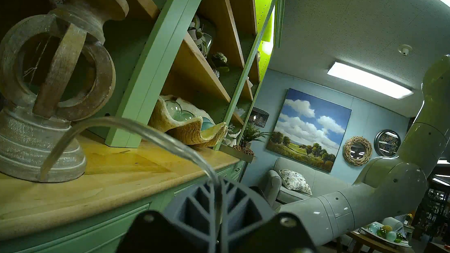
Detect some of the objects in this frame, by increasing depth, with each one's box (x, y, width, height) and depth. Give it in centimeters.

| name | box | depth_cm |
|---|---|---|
| glass ball | [164, 100, 18, 21] | 78.7 |
| glass ball | [179, 110, 16, 12] | 85.5 |
| floral throw pillow | [279, 169, 33, 26] | 280.6 |
| green potted plant | [238, 122, 33, 34] | 313.4 |
| gray sofa | [264, 157, 86, 52] | 341.1 |
| round wicker mirror | [343, 136, 29, 30] | 351.5 |
| landscape painting | [267, 89, 84, 83] | 369.3 |

